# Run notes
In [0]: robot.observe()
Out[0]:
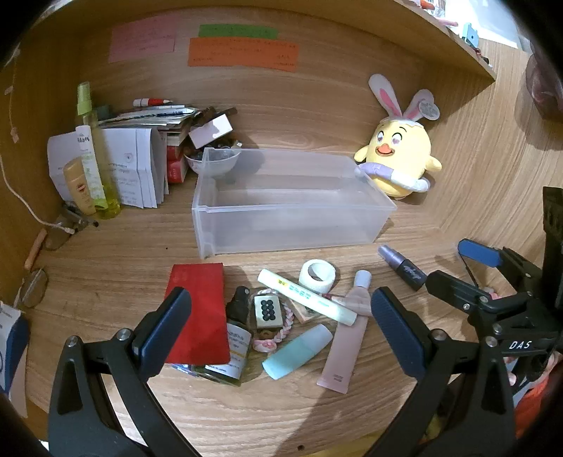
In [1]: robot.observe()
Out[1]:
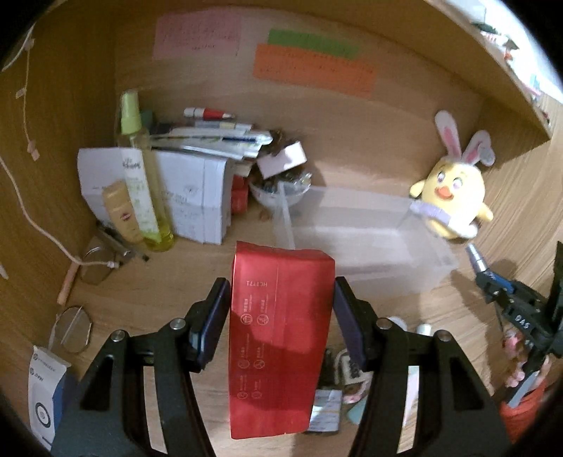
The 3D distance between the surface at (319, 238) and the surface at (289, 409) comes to 26.5 cm.
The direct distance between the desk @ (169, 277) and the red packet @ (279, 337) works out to 20.3 cm.
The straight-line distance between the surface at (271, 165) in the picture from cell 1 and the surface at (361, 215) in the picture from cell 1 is 17.9 cm.
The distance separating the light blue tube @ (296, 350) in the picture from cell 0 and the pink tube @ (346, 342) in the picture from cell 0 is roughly 5.2 cm.
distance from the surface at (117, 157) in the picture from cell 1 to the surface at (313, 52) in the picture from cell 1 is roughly 32.0 cm
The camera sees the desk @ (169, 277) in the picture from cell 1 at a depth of 24.4 cm.
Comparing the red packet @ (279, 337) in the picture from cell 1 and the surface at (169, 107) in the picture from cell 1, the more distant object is the surface at (169, 107) in the picture from cell 1.
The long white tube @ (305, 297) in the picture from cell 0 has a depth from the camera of 20.4 cm.
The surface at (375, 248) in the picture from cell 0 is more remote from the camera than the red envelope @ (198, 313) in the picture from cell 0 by 15.0 cm.
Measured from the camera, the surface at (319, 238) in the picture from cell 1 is 33.8 cm away.
